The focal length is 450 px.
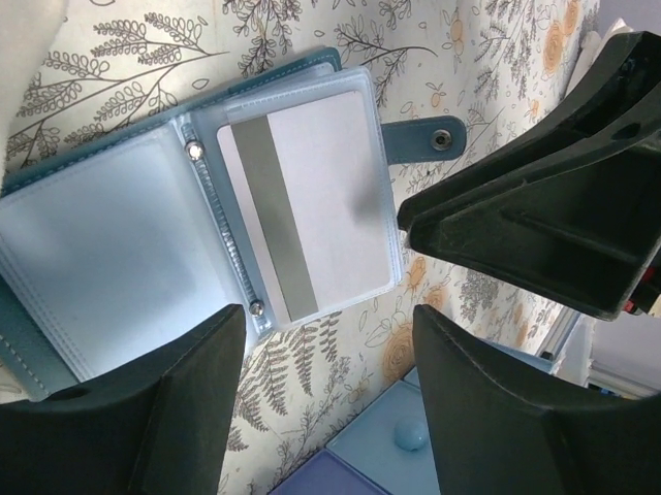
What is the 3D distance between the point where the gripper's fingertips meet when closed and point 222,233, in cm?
5.1

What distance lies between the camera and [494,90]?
1.009 ft

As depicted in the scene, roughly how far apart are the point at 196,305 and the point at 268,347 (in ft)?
0.18

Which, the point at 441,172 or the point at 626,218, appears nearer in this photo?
the point at 626,218

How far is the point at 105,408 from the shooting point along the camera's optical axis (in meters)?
0.06

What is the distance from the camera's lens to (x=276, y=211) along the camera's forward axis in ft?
0.55

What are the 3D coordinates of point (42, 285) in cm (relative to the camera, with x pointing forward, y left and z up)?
(12.8, 8.3, -1.1)

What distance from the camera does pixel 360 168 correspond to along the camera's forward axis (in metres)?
0.17

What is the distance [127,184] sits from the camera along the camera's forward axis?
5.48 inches

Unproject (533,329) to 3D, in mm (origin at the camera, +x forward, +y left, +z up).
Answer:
(506, -235, -95)

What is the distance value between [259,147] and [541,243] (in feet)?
0.36

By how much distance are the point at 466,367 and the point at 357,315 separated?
163mm

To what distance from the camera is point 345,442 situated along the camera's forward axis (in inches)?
10.15

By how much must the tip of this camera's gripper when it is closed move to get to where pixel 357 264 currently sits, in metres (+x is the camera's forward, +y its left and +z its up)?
(0.040, -0.012, 0.013)

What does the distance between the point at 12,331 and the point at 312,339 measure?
13.3 centimetres

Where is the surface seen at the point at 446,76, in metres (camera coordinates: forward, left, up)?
(0.262, -0.069, 0.101)

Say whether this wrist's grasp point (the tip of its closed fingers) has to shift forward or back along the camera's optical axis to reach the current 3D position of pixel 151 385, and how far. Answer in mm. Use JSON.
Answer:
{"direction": "back", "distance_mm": 71}

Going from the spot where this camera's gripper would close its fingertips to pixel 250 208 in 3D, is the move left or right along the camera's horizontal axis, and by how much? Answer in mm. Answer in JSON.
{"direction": "left", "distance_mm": 29}

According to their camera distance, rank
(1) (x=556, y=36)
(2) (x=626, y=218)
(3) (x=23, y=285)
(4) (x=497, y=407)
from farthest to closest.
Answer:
(1) (x=556, y=36), (2) (x=626, y=218), (3) (x=23, y=285), (4) (x=497, y=407)

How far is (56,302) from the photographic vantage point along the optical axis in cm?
13.2

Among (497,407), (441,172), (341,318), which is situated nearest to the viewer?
(497,407)

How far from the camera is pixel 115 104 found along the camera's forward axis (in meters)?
0.14

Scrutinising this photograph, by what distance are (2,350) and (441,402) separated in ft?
0.40

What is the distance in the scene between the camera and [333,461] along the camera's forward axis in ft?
0.81

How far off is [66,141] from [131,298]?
52 millimetres

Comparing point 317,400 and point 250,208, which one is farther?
point 317,400
